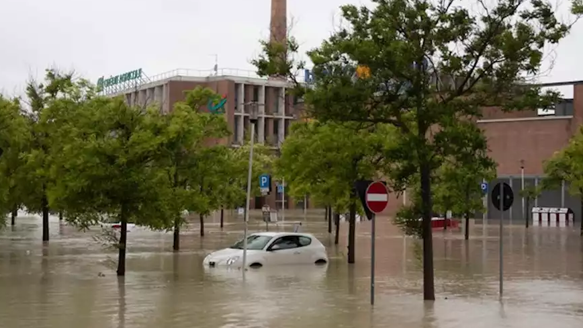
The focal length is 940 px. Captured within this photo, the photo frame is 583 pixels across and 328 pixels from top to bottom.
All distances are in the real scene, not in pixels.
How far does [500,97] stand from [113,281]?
36.5 feet

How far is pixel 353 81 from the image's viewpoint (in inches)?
779

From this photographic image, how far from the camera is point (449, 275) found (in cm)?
2732

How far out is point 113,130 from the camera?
25098 millimetres

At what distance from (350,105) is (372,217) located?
8.42 feet

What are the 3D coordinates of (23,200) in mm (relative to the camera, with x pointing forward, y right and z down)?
(43243, -12395, 1690)

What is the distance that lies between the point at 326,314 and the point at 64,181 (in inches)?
391

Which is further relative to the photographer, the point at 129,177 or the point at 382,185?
the point at 129,177

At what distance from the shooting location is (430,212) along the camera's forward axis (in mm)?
20153

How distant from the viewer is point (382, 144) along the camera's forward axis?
24.0 meters

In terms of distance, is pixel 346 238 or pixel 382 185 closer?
pixel 382 185

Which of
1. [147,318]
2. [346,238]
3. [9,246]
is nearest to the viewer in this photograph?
[147,318]

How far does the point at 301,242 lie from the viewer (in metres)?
30.7

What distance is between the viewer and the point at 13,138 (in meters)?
34.5

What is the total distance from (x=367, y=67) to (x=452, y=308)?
17.1 feet

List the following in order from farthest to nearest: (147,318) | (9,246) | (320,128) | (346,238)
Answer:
1. (346,238)
2. (9,246)
3. (320,128)
4. (147,318)

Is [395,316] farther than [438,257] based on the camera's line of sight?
No

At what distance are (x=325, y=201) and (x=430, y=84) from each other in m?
13.9

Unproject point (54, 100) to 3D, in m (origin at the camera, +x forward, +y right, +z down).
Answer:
(42.79, -10.84, -2.91)

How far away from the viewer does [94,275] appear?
26.5 meters

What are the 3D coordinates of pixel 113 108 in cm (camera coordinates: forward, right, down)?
(2462, -468, -146)

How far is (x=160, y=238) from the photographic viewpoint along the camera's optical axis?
4854 centimetres

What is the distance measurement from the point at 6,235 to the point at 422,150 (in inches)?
1425
